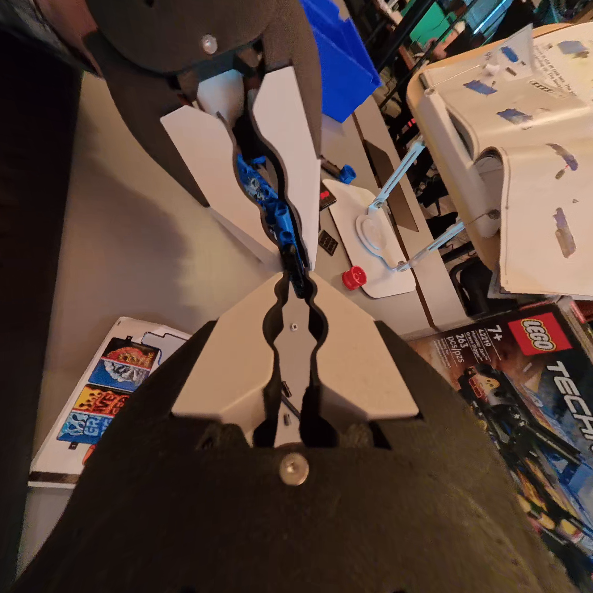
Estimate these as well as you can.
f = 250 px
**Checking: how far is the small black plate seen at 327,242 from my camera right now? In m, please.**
0.374 m.

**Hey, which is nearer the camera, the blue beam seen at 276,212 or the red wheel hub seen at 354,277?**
The blue beam.

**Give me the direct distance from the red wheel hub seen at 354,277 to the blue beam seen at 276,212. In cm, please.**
23.2 cm.

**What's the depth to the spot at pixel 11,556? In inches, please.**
4.8 in.

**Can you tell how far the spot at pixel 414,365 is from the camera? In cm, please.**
7.7 cm.

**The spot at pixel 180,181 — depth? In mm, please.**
120 mm.

